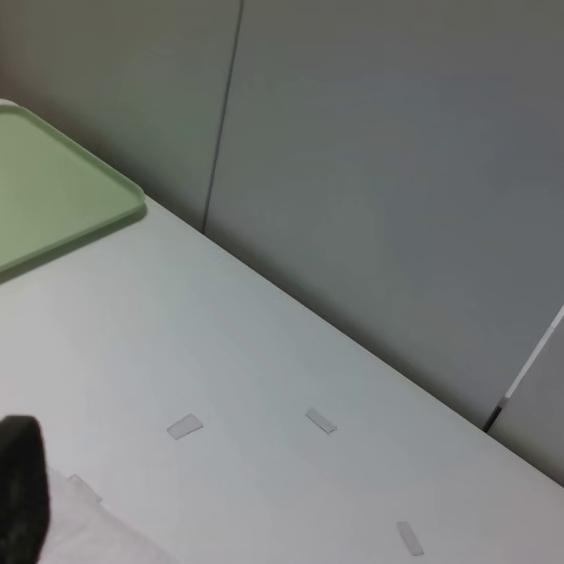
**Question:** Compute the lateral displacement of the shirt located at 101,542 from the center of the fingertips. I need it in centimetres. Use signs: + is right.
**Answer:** -12.9

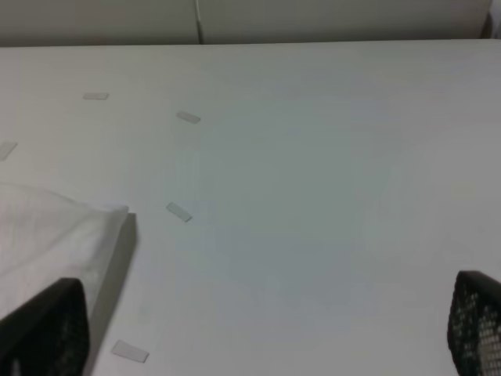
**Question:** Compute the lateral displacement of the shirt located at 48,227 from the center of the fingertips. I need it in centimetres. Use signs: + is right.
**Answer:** -17.7

